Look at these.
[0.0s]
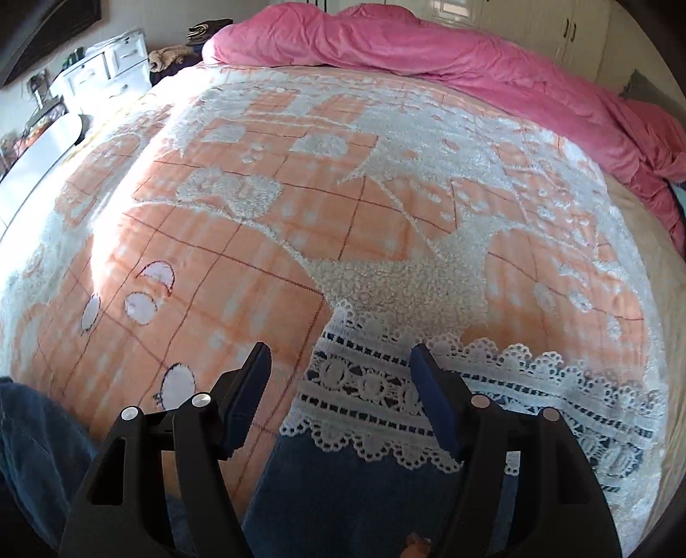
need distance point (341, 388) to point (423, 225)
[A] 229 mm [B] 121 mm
[B] 121 mm
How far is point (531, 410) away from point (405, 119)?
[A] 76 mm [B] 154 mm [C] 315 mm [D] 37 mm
[C] 315 mm
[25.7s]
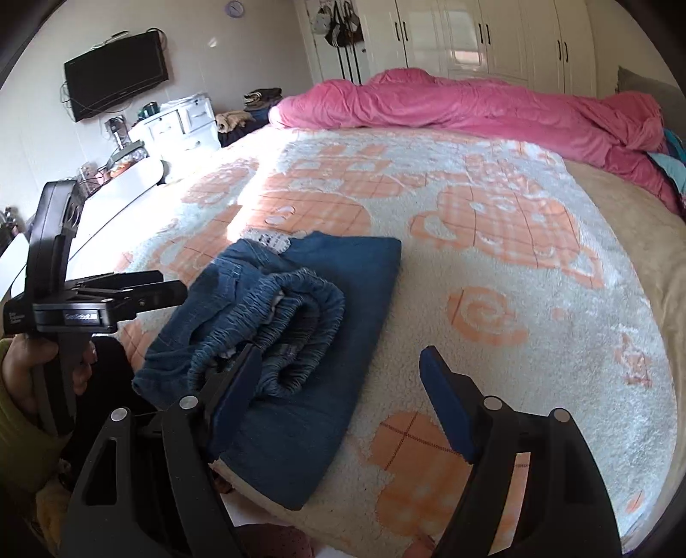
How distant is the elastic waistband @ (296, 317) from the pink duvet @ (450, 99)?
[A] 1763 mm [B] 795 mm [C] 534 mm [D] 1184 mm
[B] 795 mm
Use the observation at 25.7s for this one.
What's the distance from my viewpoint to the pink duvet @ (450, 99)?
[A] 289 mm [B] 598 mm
[B] 598 mm
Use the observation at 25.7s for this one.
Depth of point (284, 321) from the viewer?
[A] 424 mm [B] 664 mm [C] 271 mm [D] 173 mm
[D] 173 mm
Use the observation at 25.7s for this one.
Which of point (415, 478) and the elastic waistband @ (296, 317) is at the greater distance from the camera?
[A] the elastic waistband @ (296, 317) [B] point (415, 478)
[A] the elastic waistband @ (296, 317)
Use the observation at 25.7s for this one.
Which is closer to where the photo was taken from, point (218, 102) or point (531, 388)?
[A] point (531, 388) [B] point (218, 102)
[A] point (531, 388)
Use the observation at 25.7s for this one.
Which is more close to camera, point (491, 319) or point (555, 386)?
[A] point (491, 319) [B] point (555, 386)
[B] point (555, 386)
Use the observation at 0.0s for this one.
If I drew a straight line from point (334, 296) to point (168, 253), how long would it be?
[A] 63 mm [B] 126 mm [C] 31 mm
[B] 126 mm
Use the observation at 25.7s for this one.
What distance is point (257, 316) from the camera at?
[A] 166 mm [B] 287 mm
[A] 166 mm
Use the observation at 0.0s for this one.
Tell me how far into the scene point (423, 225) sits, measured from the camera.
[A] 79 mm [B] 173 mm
[B] 173 mm
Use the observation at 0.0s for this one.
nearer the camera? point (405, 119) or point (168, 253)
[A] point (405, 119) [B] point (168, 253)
[B] point (168, 253)
